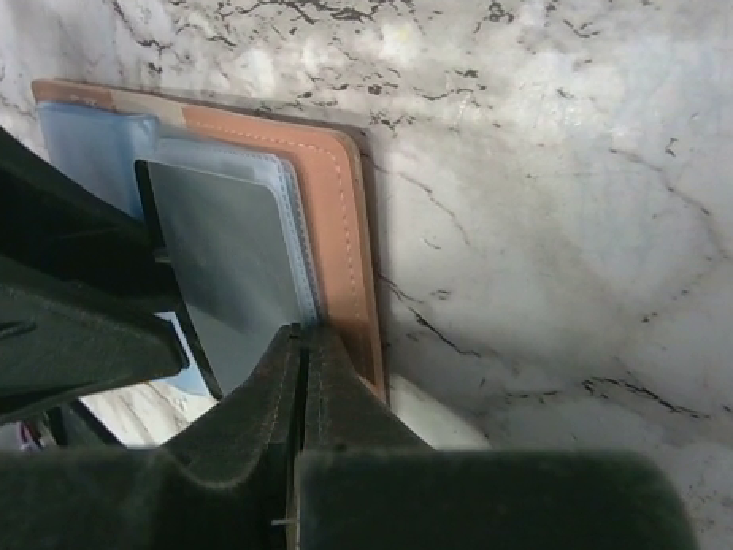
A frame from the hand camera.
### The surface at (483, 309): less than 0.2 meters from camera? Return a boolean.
True

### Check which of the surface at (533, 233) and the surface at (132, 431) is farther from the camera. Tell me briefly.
Looks like the surface at (132, 431).

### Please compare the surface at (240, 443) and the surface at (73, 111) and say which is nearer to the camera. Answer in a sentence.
I'd say the surface at (240, 443).

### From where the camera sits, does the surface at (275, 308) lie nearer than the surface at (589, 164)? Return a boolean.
False

